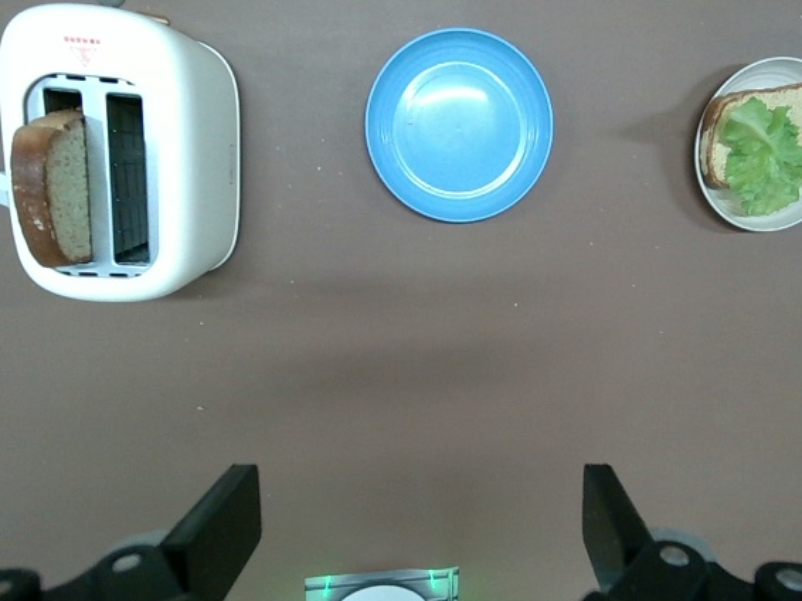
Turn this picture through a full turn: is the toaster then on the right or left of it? left
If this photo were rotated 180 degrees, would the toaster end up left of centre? no
